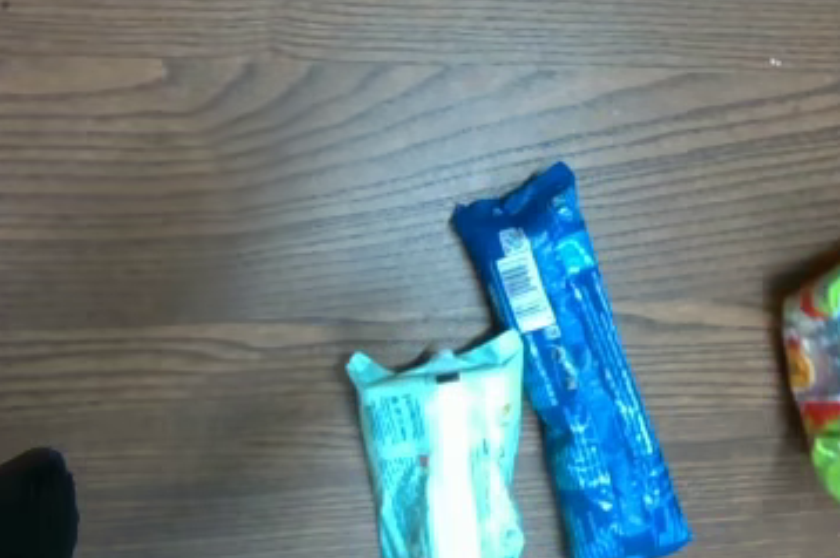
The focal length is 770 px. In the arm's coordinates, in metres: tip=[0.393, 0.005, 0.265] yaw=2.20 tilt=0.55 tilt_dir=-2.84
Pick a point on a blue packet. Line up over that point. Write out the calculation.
Blue packet: at (522, 233)
Going straight down, the gripper lands at: (347, 331)
Gap right in the picture ≈ 0.078 m
Gap up in the picture ≈ 0.047 m
Picture right, in the arm's axes = (cos(yaw), sin(yaw)) = (cos(2.20), sin(2.20)) = (-0.589, 0.808)
Picture up, in the arm's axes = (-sin(yaw), cos(yaw)) = (-0.808, -0.589)
Move = gap right × picture right + gap up × picture up = 0.078 × (-0.589, 0.808) + 0.047 × (-0.808, -0.589) = (-0.084, 0.035) m
Goal = tip + move = (0.393, 0.005) + (-0.084, 0.035) = (0.309, 0.040) m
Length of the move = √((-0.084)² + 0.035²) = 0.091 m
Already lined up (within 0.02 m)? 0.091 ≥ 0.02, so no
